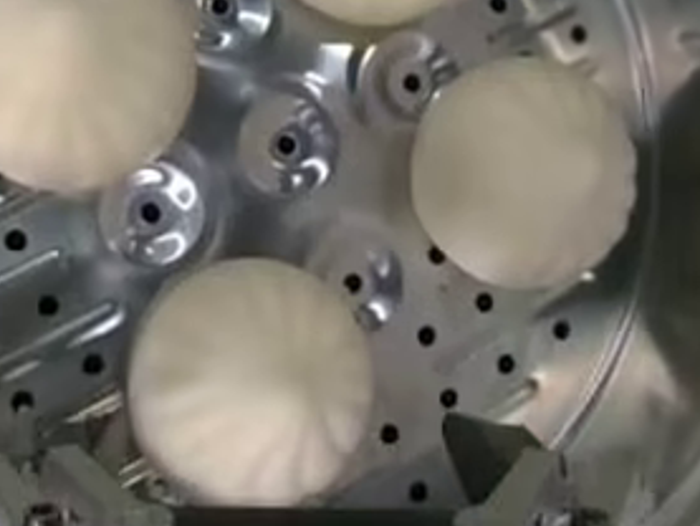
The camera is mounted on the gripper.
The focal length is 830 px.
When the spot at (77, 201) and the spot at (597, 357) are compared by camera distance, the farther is the spot at (597, 357).
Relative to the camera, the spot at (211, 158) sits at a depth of 26.8 cm.
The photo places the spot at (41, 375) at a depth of 25.1 cm.
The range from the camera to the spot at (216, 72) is 26.9 cm.
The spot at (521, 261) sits 27.1 cm from the camera.
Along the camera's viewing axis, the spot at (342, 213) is 28.2 cm out.
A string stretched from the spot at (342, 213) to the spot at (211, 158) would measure 4.8 cm.
